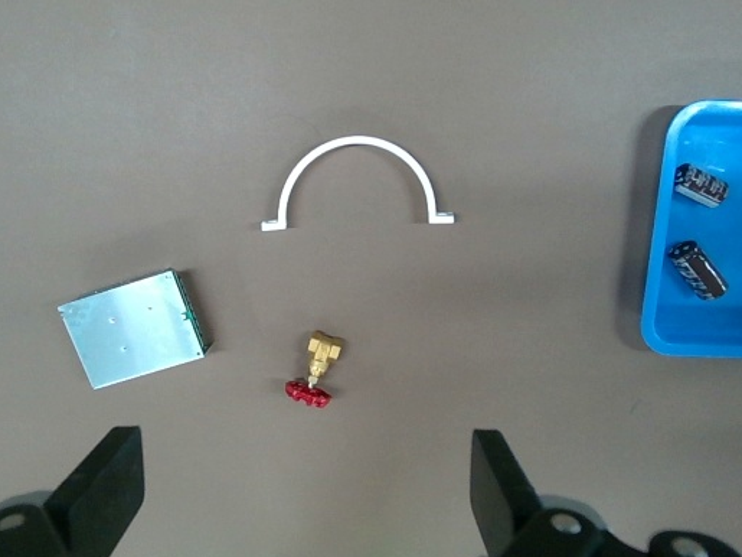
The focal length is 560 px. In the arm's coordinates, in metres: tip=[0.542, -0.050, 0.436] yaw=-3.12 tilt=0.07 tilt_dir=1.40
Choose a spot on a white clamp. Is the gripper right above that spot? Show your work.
White clamp: pixel (434, 217)
Going straight down, the gripper lands at: (337, 242)
Gap right in the image ≈ 0.100 m
Gap up in the image ≈ 0.029 m
Image right, in the arm's axes = (cos(yaw), sin(yaw)) = (cos(-3.12), sin(-3.12)) = (-1.000, -0.022)
Image up, in the arm's axes = (-sin(yaw), cos(yaw)) = (0.022, -1.000)
Move = gap right × image right + gap up × image up = 0.100 × (-1.000, -0.022) + 0.029 × (0.022, -1.000) = (-0.099, -0.031) m
Goal = tip + move = (0.542, -0.050) + (-0.099, -0.031) = (0.443, -0.081) m
Distance to move = √((-0.099)² + (-0.031)²) = 0.104 m
Lined up (within 0.02 m)? 0.104 ≥ 0.02, so no
